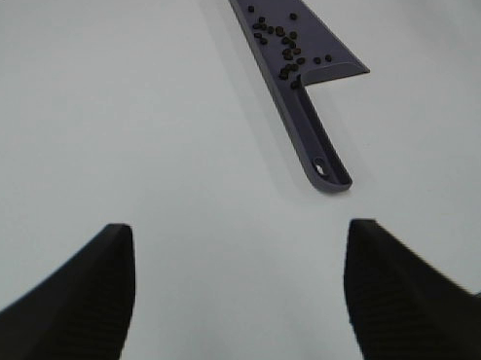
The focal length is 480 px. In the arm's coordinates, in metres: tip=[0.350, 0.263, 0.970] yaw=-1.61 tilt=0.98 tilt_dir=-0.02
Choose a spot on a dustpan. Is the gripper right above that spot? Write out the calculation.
Dustpan: at (302, 63)
Where the gripper would land: below the image
Error right in the image ≈ 0.071 m
Error up in the image ≈ 0.315 m
Image right, in the arm's axes = (cos(yaw), sin(yaw)) = (cos(-1.61), sin(-1.61)) = (-0.039, -0.999)
Image up, in the arm's axes = (-sin(yaw), cos(yaw)) = (0.999, -0.039)
Move = error right × image right + error up × image up = 0.071 × (-0.039, -0.999) + 0.315 × (0.999, -0.039) = (0.312, -0.083) m
Goal = tip + move = (0.350, 0.263) + (0.312, -0.083) = (0.662, 0.180) m
Length of the move = √(0.312² + (-0.083)²) = 0.323 m
Lined up (within 0.02 m)? 0.323 ≥ 0.02, so no
